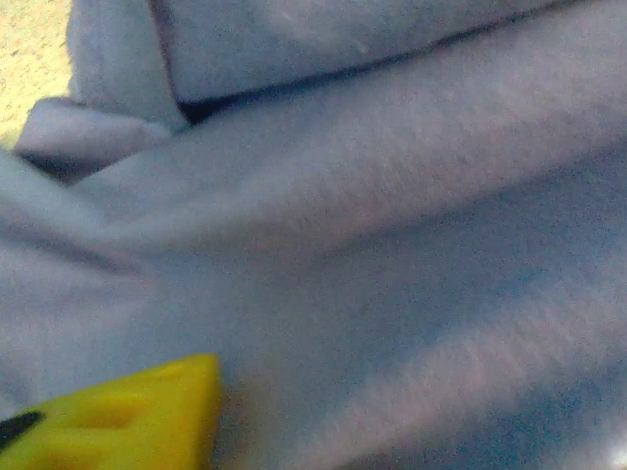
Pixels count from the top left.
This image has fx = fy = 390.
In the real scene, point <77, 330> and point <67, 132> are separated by 3.2 inches, point to point.
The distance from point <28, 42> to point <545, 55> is 11.7 inches.
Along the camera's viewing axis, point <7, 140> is 8.6 inches out.
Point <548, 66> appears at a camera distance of 3.8 inches.
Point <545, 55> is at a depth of 3.8 inches.
